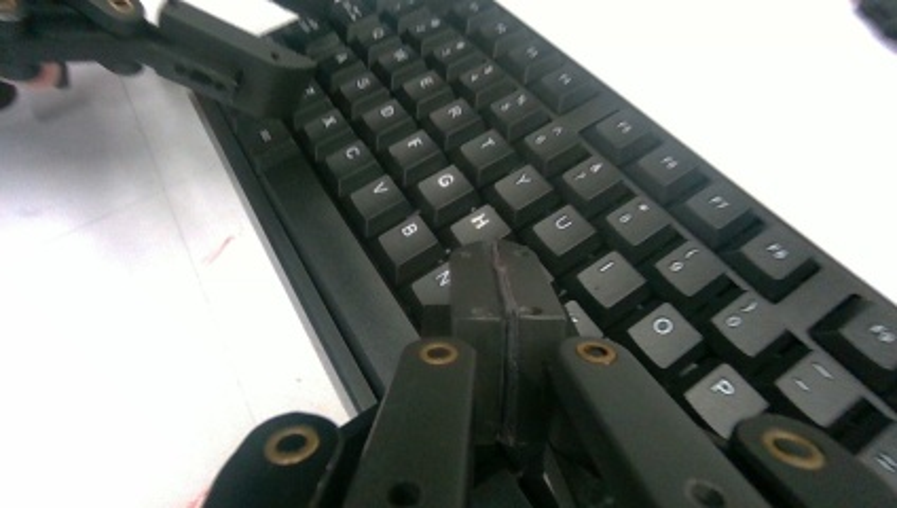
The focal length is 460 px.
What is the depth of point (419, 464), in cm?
5.0
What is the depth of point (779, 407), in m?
0.106
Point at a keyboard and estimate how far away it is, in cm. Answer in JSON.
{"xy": [460, 142], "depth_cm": 15.6}
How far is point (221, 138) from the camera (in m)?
0.170
